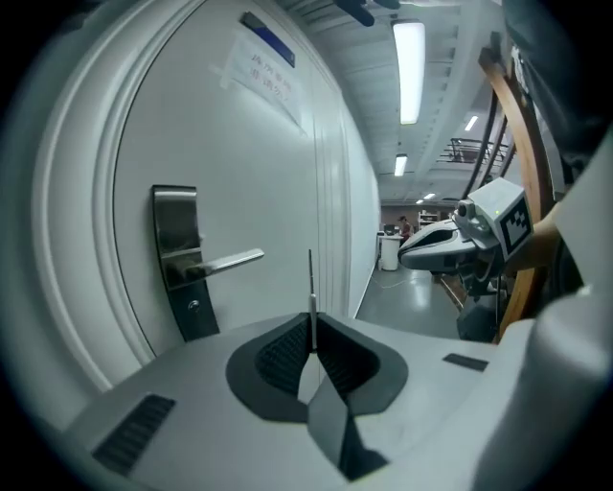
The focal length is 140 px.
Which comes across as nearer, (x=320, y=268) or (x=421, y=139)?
(x=320, y=268)

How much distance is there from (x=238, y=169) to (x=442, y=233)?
391 millimetres

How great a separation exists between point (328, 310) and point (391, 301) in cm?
169.9

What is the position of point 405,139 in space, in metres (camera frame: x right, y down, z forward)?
(1.805, -1.937, 2.028)

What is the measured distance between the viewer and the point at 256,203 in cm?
31.9

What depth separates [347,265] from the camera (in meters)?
0.931

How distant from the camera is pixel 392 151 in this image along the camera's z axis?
2.580 meters

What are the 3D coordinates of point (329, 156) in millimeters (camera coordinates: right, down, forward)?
(112, -449, 673)

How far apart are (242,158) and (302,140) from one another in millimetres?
290

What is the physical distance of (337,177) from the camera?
30.50 inches

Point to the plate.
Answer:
(177,252)

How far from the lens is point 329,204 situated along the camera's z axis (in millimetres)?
689

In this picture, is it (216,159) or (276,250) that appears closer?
(216,159)

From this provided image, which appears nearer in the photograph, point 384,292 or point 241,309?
point 241,309

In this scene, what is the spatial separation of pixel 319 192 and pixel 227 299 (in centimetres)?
51.2

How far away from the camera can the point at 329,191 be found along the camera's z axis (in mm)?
674

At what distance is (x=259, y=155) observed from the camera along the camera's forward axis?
30.9 centimetres

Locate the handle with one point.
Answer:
[227,262]

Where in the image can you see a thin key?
(311,287)

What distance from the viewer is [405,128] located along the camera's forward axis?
68.08 inches
